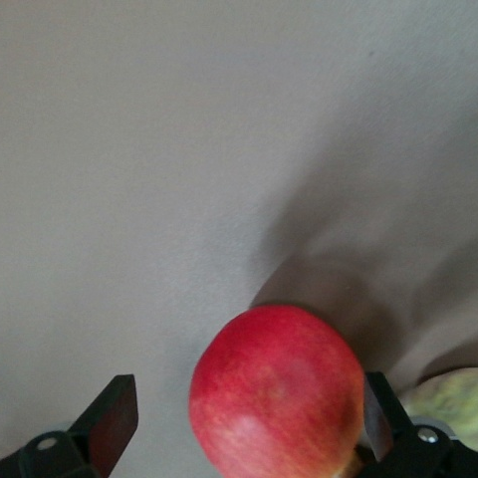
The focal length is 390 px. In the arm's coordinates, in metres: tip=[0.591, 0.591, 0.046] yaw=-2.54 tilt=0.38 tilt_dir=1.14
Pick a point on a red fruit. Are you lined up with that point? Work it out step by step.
Red fruit: pixel (276, 393)
Going straight down, the gripper lands at: (250, 380)
Gap right in the image ≈ 0.016 m
Gap up in the image ≈ 0.009 m (as if seen from straight overhead; perspective puts the point's pixel below the landing spot)
Image right, in the arm's axes = (cos(yaw), sin(yaw)) = (cos(-2.54), sin(-2.54)) = (-0.824, -0.566)
Image up, in the arm's axes = (-sin(yaw), cos(yaw)) = (0.566, -0.824)
Move = gap right × image right + gap up × image up = 0.016 × (-0.824, -0.566) + 0.009 × (0.566, -0.824) = (-0.008, -0.016) m
Goal = tip + move = (0.591, 0.591) + (-0.008, -0.016) = (0.583, 0.575) m
Length of the move = √((-0.008)² + (-0.016)²) = 0.018 m
Lined up (within 0.02 m)? 0.018 < 0.02, so yes
